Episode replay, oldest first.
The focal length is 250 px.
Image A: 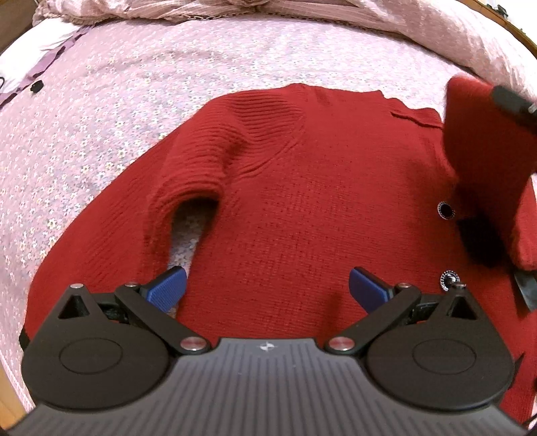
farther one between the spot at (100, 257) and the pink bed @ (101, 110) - the pink bed @ (101, 110)
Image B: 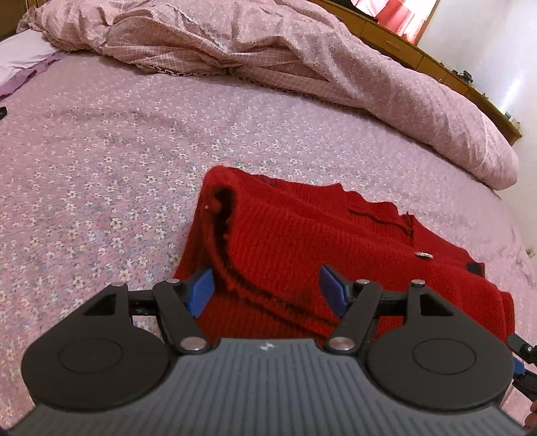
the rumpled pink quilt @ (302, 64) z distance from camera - 19 inches
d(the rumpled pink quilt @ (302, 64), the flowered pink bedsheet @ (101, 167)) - 17 inches
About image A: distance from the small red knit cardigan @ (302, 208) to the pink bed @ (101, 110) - 11 inches
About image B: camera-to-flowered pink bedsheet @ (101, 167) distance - 10 inches
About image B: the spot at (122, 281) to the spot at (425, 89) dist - 29 inches
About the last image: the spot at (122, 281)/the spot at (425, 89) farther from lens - the spot at (425, 89)
